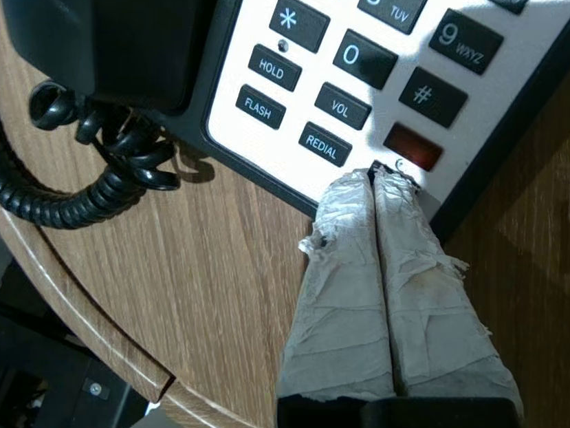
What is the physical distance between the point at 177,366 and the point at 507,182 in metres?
0.172

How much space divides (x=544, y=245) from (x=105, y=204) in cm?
17.0

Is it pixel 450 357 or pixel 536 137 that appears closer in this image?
pixel 450 357

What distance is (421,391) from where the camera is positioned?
0.066 meters

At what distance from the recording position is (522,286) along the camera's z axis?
5.86 inches

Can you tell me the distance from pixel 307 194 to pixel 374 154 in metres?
0.026

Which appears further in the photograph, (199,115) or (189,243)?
(189,243)

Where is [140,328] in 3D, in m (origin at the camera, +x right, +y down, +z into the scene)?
(-0.069, 0.055, 0.224)

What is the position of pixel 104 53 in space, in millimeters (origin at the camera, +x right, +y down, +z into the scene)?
(-44, -39, 113)

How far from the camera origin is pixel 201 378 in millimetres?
219

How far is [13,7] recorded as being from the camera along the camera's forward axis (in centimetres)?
11.3

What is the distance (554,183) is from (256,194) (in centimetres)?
10.7

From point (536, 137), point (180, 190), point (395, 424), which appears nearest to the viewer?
point (395, 424)

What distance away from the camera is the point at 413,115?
110 millimetres

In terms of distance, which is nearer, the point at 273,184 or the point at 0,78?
the point at 273,184

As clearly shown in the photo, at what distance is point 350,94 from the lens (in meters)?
0.115

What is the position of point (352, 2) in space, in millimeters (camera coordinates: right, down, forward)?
(16, -51, 105)

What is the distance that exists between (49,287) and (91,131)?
0.123 meters

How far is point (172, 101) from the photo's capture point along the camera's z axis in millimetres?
135

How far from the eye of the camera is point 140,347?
0.230m

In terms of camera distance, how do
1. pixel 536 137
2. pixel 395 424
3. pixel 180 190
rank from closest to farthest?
1. pixel 395 424
2. pixel 536 137
3. pixel 180 190

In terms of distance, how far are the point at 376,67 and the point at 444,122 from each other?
0.022m

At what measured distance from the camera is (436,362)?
0.226ft
